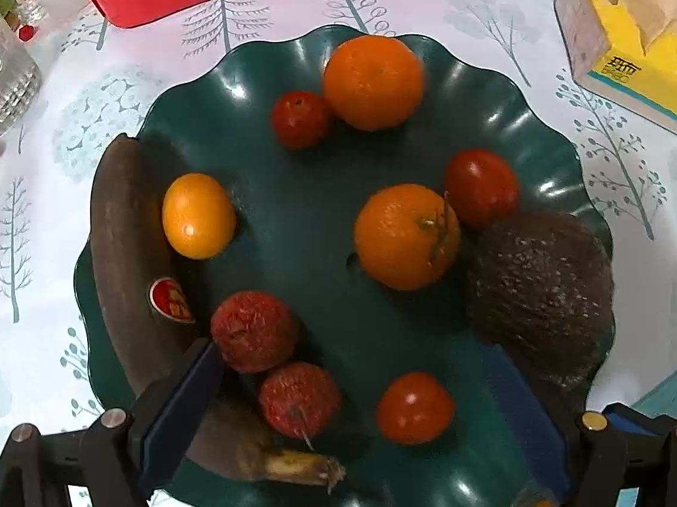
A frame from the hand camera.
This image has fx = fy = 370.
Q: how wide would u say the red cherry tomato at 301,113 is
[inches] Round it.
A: 1 inch
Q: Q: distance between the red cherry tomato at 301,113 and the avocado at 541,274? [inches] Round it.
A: 4 inches
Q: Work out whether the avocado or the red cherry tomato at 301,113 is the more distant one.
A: the red cherry tomato
